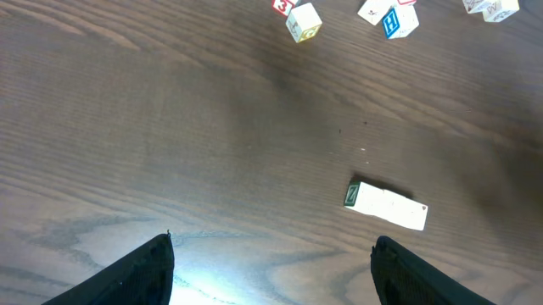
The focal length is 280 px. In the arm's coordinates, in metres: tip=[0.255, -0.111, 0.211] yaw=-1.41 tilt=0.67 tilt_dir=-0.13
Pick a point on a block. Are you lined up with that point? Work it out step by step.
Block: pixel (304, 22)
Spot straight below the gripper: (228, 217)
Offset right in the picture ≈ 0.079 m
Offset up in the picture ≈ 0.229 m
Picture right, in the arm's axes = (cos(yaw), sin(yaw)) = (cos(-1.41), sin(-1.41)) = (0.160, -0.987)
Picture up, in the arm's axes = (-sin(yaw), cos(yaw)) = (0.987, 0.160)
Move = offset right × picture right + offset up × picture up = 0.079 × (0.160, -0.987) + 0.229 × (0.987, 0.160) = (0.239, -0.041) m
Goal = tip + move = (0.255, -0.111) + (0.239, -0.041) = (0.494, -0.152) m
Length of the move = √(0.239² + (-0.041)²) = 0.242 m
Lined up (within 0.02 m)? 0.242 ≥ 0.02, so no
